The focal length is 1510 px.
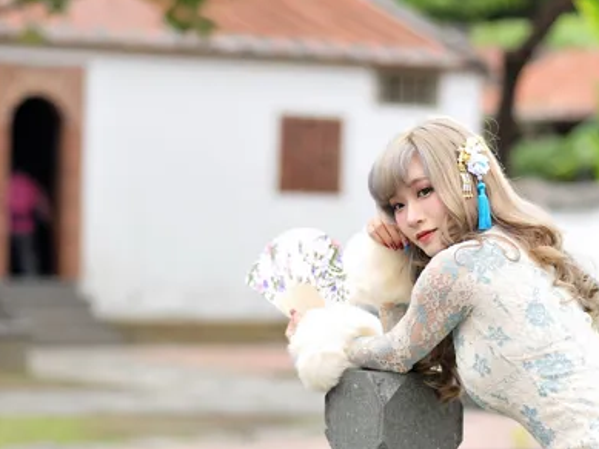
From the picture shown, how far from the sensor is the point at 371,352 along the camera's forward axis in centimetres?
361

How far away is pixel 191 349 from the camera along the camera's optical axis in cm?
1842

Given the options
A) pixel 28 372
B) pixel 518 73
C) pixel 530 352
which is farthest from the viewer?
pixel 518 73

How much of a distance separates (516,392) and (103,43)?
16.0m

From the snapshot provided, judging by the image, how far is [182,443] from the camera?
11.4 meters

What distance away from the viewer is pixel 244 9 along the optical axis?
20.6 m

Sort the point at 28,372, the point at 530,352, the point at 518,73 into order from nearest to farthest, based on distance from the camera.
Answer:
the point at 530,352 < the point at 28,372 < the point at 518,73

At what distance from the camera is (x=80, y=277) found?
19359mm

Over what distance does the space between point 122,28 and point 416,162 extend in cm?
1613

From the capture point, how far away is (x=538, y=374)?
3473mm

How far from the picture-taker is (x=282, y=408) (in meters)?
13.6

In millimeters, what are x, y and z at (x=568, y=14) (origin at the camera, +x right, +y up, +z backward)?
(5639, 4397, -32008)

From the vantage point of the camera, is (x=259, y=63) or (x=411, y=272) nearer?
(x=411, y=272)

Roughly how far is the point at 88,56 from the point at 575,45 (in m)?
15.8

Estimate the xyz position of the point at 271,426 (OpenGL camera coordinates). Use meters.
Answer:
(-0.23, -1.67, -12.47)

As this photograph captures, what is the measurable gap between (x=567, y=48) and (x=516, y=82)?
14844mm

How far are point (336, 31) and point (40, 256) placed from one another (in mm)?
5395

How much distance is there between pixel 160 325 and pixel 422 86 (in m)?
5.00

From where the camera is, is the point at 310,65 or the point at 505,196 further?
the point at 310,65

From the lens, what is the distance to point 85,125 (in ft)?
62.9

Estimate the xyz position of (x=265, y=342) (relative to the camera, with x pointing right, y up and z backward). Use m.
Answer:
(-0.44, -1.52, -19.44)

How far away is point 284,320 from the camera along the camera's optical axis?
2155 cm

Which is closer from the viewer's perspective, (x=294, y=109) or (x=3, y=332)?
(x=3, y=332)
